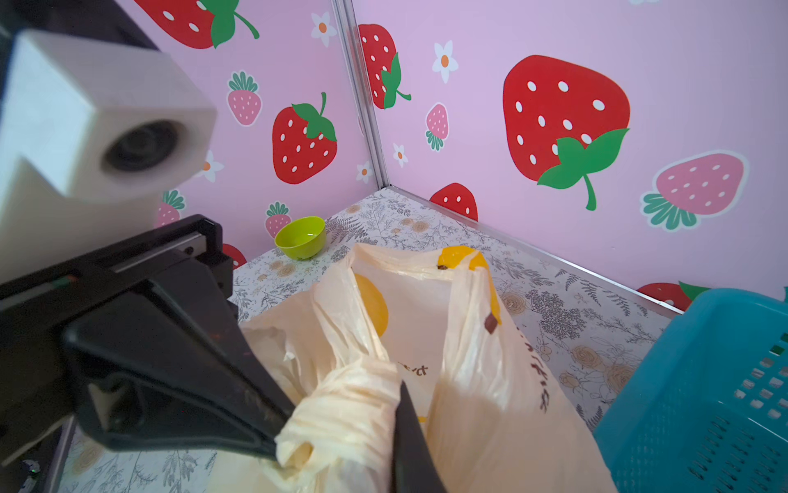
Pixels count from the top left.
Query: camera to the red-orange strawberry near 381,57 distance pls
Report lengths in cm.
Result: I'd say 63.3 cm.
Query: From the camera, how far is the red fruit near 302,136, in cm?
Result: Roughly 69.5 cm.
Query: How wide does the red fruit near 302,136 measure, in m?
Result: Probably around 0.161 m.
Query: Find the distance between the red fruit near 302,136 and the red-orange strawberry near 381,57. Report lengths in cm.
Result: Around 25.8 cm, point to point.
